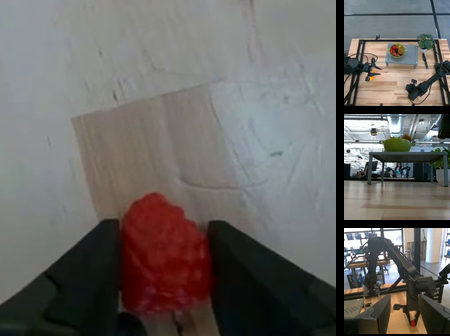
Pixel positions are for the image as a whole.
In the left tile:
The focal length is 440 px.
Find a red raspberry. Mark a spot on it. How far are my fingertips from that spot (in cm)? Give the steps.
Where the fingertips would meet: at (168, 239), depth ≈ 10.9 cm
Red raspberry: at (162, 254), depth ≈ 9.4 cm
Forward = object depth - fingertip depth = 9.4 - 10.9 = -1.5 cm
Right of the fingertips ≈ -0.3 cm
Down from the fingertips ≈ 0.1 cm
Straight-line distance = sqrt(forward^2 + right^2 + down^2) = sqrt((-1.5)^2 + (-0.3)^2 + 0.1^2) = 1.5 cm
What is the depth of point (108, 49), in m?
0.12
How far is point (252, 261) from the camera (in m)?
0.08
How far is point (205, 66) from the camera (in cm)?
11.8
